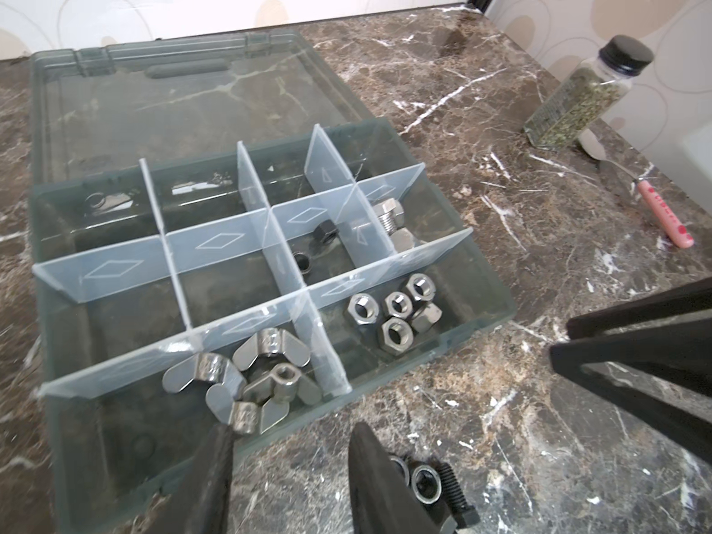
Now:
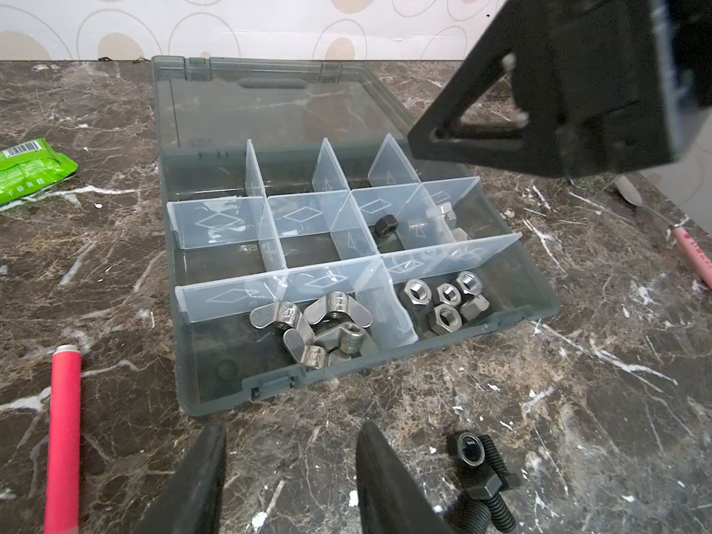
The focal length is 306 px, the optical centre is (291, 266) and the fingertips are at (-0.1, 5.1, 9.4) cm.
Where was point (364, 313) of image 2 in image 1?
[301, 348]
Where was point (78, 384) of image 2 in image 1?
out of view
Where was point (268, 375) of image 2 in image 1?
[171, 472]
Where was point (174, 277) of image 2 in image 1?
[48, 361]
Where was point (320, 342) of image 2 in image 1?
[251, 394]
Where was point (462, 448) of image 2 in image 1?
[416, 484]
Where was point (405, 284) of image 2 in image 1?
[349, 300]
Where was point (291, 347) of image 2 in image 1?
[215, 409]
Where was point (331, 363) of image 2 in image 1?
[264, 420]
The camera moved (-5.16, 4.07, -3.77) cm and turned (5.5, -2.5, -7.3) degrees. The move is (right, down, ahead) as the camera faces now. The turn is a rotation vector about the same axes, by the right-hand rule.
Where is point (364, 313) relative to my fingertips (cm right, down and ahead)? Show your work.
Same point in image 1: (301, 348)
Lens distortion: small
Without the rotation = (301, 348) rotated by (-5.5, 2.5, 7.3) degrees = (302, 382)
Disparity in y = 382 - 313 = 69 px
Pixels from centre = 382 - 266 = 116 px
Depth = (focal length * move down - pixels from centre * move ahead) / disparity = (306 * 4.07 - 116 * (-3.77)) / 69 = (1245.42 - (-437.32)) / 69 = 1682.74 / 69 = 24.4 cm
Right of the camera ≈ 5.9 cm
Down from the camera ≈ 3.5 cm
Offset = (right, down, depth) - fingertips = (5.9, 3.5, 24.4) - (-0.1, 5.1, 9.4) = (6.0, -1.6, 15.0) cm
Between the fingers? no
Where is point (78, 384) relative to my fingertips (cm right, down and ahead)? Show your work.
Same point in image 1: out of view, so can't triangulate
Estimated depth ≈ 19.7 cm
Right of the camera ≈ -13.8 cm
Down from the camera ≈ 7.1 cm
Offset = (right, down, depth) - fingertips = (-13.8, 7.1, 19.7) - (-0.1, 5.1, 9.4) = (-13.7, 2.0, 10.3) cm
Between the fingers? no
